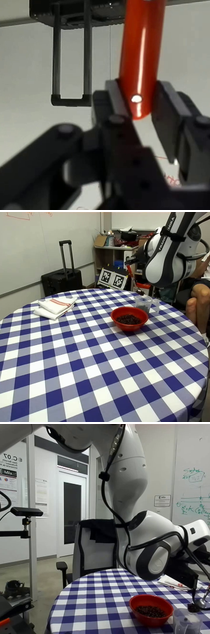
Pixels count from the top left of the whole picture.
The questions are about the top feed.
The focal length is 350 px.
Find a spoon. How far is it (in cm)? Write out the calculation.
Location: (147, 3)
Edges: (126, 3), (164, 7)
Apparent size = √((164 - 126)² + (7 - 3)²) = 38 px
True size ≈ 1.6 cm
Distance from the camera = focal length · true size / apparent size = 350 · 1.6 / 38 = 14.7 cm
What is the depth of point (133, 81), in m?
0.16
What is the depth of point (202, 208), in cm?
9.0
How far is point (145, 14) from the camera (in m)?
0.15
